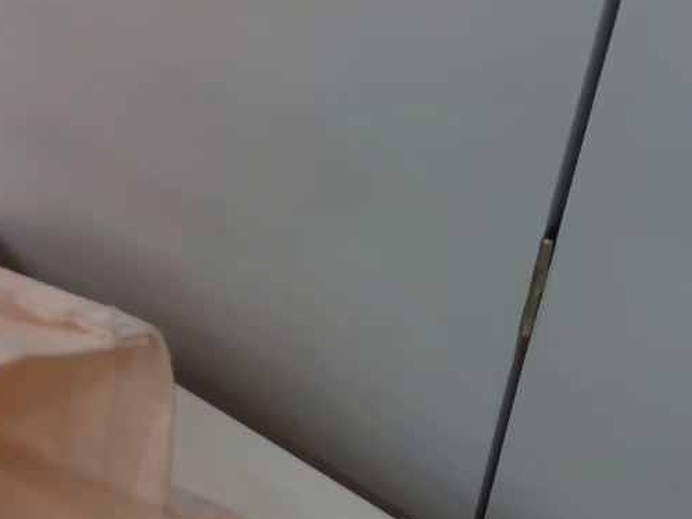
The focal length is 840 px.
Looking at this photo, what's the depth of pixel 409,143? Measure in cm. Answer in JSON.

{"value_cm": 29.9}

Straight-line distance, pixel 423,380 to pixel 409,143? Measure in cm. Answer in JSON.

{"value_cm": 12.5}

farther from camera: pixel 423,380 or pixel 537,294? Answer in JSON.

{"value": "pixel 423,380"}

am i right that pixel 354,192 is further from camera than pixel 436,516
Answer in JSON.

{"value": false}

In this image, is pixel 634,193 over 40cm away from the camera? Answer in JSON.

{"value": false}

